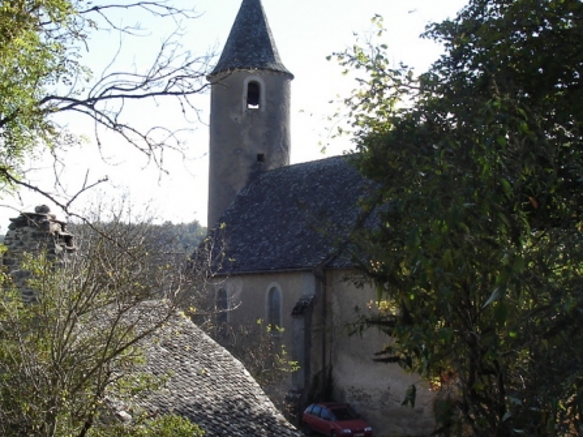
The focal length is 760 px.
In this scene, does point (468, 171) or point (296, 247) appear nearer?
point (468, 171)

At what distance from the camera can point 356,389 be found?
1009 inches

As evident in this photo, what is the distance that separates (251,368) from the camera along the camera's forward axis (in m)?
21.8

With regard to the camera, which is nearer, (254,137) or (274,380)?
(274,380)

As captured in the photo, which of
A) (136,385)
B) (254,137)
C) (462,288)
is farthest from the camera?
(254,137)

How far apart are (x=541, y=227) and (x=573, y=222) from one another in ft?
0.94

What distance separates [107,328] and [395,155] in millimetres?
4199

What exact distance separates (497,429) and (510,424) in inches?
4.1

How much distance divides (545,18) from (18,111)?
583 centimetres

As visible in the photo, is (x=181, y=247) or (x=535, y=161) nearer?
(x=535, y=161)

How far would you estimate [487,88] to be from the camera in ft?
29.0

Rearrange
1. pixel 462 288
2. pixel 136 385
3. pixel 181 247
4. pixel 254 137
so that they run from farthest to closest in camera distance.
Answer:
pixel 254 137 > pixel 181 247 > pixel 136 385 > pixel 462 288

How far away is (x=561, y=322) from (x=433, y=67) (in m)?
6.03

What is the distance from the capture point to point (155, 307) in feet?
32.6

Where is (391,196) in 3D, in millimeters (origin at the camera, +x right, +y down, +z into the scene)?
(1031, -229, 7970)

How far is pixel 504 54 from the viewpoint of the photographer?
8.94 metres

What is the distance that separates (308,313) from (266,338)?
289 centimetres

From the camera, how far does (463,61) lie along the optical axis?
1033 cm

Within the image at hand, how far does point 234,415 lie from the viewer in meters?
15.1

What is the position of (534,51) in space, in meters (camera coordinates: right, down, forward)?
(2.69, -1.86, 8.74)

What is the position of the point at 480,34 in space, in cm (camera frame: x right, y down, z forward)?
(220, -215, 912)

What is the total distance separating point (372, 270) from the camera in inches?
281

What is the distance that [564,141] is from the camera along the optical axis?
7790 millimetres
